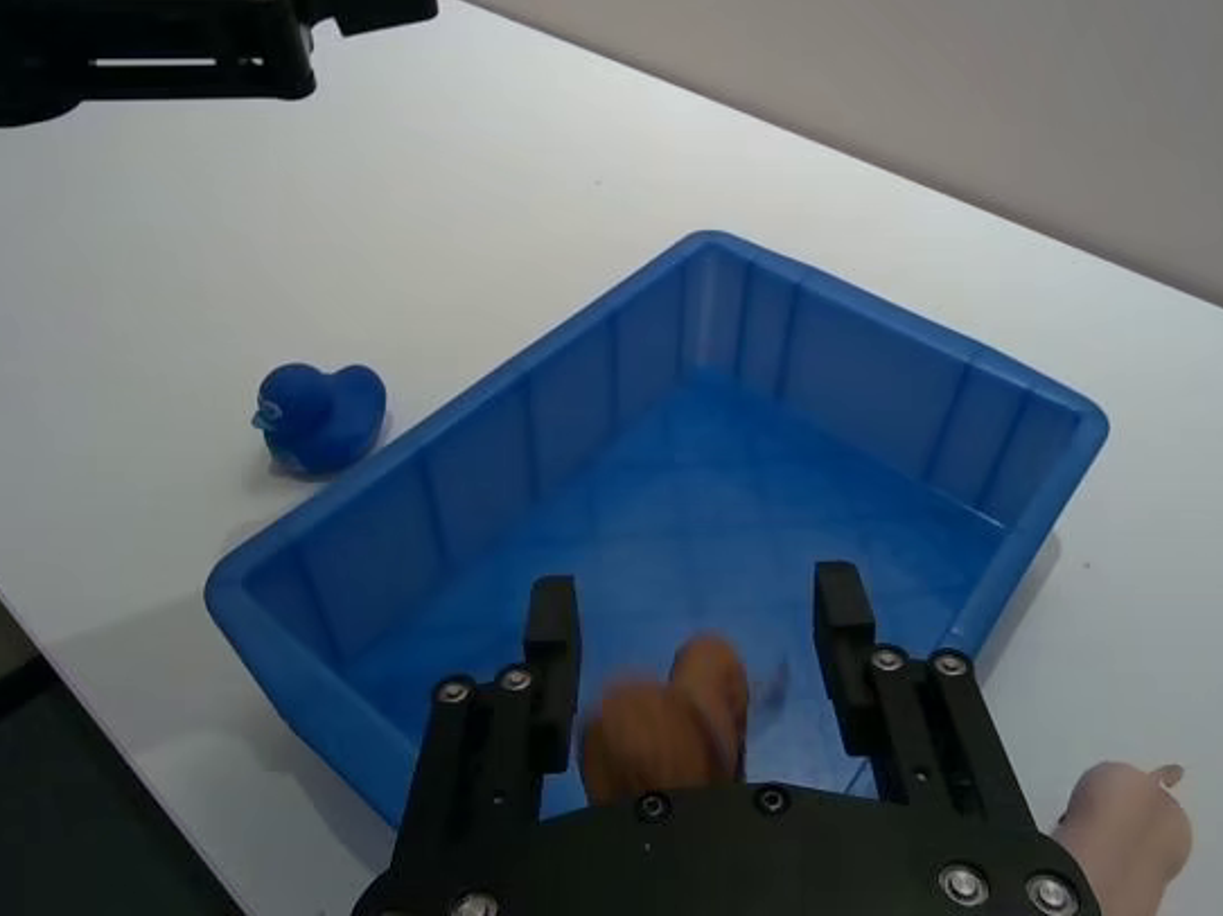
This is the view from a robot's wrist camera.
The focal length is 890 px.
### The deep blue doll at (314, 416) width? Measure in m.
I'd put it at 0.049 m.

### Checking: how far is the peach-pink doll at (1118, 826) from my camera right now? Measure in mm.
229 mm, roughly.

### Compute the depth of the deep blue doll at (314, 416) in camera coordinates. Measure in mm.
Maybe 344 mm.

